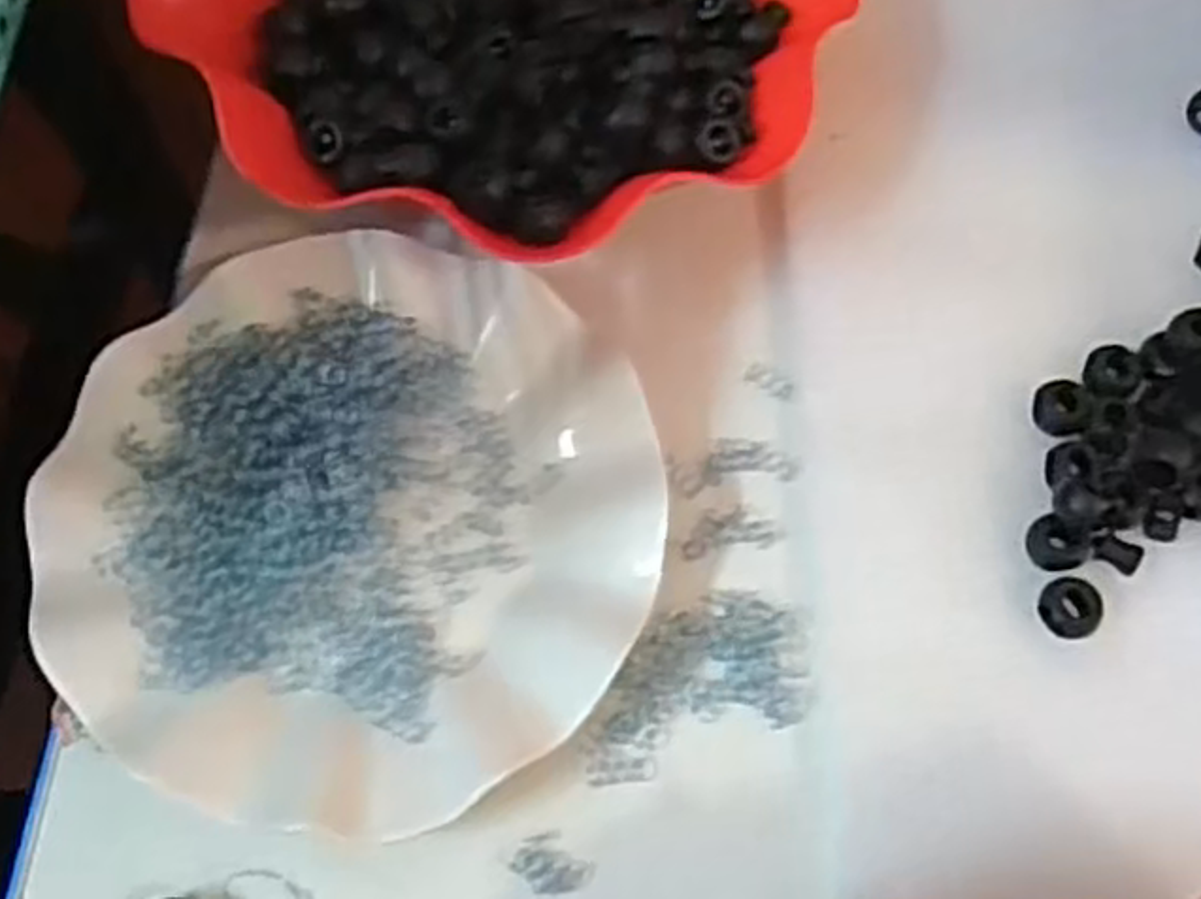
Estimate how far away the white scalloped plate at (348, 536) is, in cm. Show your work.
Opposite edges: (26, 536), (665, 536)
Real size ≈ 19.2 cm
Size in the image = 665 - 26 = 639 px
Focal length ≈ 1260 px
Distance from the camera = focal length × real size / size in the image = 1260 × 19.2 / 639 = 37.9 cm
